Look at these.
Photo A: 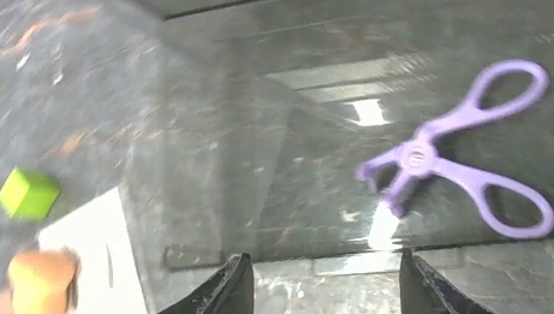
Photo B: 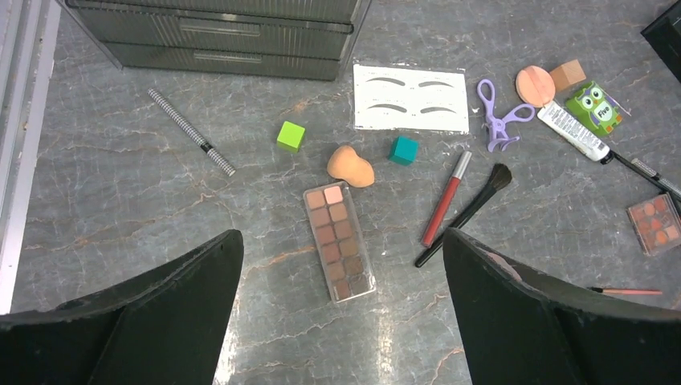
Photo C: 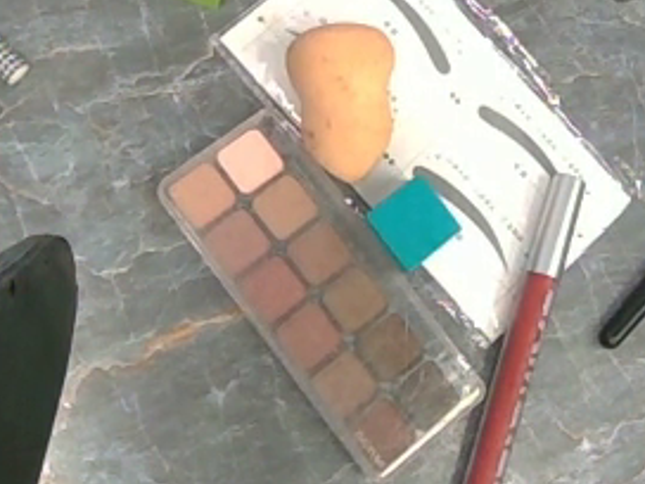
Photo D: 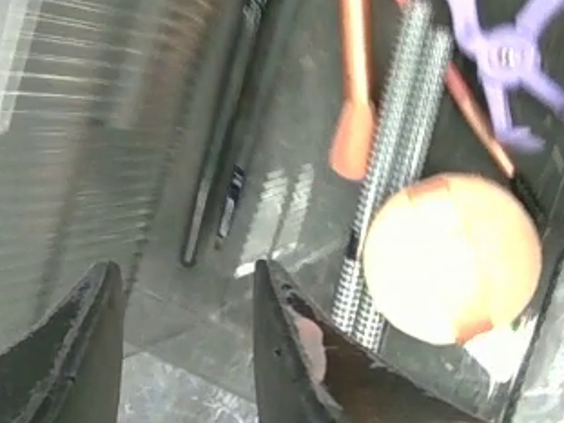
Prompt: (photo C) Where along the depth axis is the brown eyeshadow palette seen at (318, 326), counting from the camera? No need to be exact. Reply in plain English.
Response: Approximately 37 centimetres.

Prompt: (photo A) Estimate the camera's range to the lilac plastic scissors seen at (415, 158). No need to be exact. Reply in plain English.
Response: It's roughly 25 centimetres from the lens.

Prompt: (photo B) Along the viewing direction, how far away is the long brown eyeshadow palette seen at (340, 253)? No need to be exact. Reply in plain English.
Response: Roughly 39 centimetres.

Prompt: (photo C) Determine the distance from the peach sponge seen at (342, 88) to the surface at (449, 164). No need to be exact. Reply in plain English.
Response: Just about 6 centimetres.

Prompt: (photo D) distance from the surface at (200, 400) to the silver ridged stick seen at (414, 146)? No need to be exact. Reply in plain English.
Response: Straight line: 15 centimetres.

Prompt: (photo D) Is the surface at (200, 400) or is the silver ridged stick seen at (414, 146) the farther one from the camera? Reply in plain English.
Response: That would be the surface at (200, 400).

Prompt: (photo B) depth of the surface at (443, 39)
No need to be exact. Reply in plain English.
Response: Roughly 47 centimetres.

